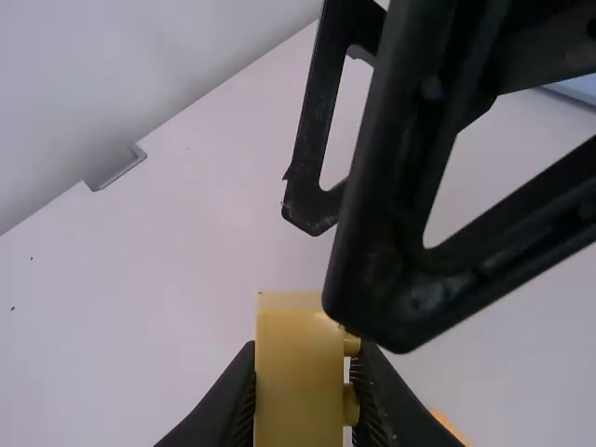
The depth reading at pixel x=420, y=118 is 4.3cm.
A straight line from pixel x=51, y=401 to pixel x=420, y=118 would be 32.5cm long.
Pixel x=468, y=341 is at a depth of 24.8cm.
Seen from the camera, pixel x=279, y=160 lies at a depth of 35.9cm.
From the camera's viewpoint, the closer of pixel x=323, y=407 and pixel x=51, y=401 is pixel x=323, y=407.
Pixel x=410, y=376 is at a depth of 24.0cm.
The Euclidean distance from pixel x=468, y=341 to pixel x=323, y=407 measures 20.8cm.
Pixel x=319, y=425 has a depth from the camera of 7.5cm.
